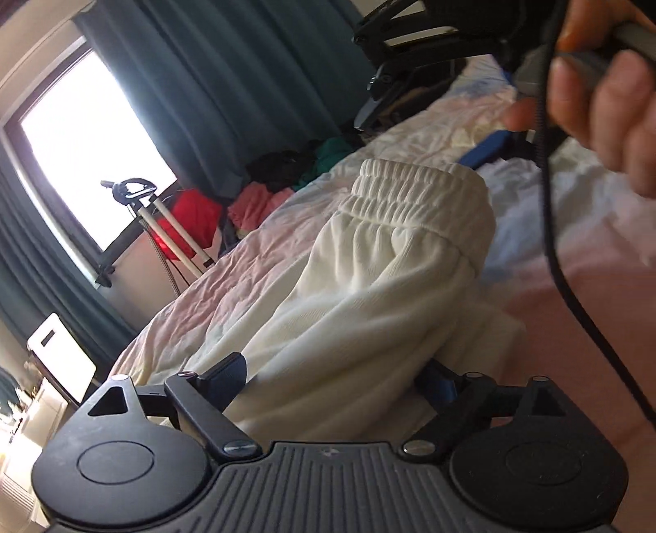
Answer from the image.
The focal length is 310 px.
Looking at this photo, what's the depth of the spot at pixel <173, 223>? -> 1.13 metres.
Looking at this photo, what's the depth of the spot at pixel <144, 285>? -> 1.54 metres.
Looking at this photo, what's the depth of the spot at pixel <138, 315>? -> 1.55 metres.
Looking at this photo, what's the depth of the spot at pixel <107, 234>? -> 1.48 metres.
